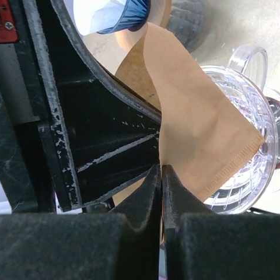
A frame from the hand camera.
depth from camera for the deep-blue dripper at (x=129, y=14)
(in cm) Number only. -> 34.0
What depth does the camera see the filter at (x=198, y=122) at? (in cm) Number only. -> 14.2
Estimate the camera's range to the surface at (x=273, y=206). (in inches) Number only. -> 13.0
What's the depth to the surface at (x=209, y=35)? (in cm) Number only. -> 40.7
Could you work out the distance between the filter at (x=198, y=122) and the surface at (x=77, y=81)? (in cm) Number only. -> 7.1
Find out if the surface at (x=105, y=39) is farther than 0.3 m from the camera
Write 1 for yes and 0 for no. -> 1
